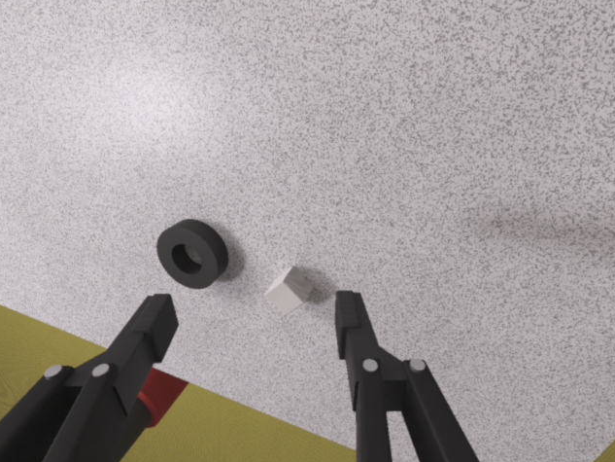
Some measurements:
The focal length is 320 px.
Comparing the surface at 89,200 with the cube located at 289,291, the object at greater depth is the surface at 89,200.
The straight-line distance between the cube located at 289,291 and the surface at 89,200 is 232 mm.
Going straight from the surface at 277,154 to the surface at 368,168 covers 70 mm.
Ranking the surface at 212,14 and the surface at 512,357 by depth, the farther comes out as the surface at 512,357.
